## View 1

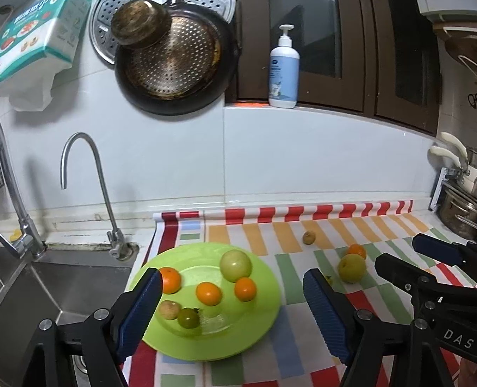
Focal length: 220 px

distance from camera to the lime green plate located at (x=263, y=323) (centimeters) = 23.1
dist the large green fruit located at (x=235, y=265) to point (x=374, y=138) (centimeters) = 44.4
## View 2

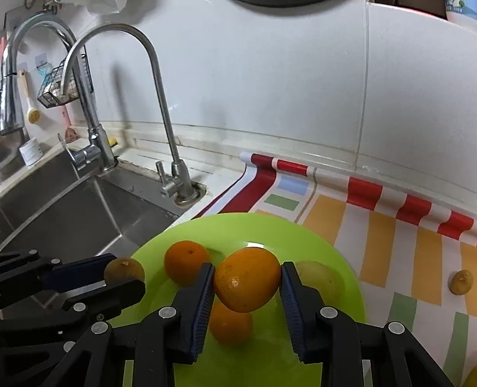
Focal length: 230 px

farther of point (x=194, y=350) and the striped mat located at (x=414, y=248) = striped mat located at (x=414, y=248)
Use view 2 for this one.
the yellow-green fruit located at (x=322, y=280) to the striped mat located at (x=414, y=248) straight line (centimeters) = 15.1
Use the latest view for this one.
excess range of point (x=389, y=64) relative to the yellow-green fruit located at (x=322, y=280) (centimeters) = 3.5
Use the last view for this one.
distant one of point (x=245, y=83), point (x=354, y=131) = point (x=245, y=83)
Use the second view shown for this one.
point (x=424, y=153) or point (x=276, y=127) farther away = point (x=276, y=127)
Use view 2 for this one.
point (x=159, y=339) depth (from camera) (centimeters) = 6.0
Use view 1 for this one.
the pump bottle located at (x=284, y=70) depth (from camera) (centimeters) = 37.4
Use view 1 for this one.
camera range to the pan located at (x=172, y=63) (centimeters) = 30.3
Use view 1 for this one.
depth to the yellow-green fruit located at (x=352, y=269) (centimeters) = 29.2
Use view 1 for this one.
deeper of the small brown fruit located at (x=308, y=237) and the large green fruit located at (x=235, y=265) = small brown fruit
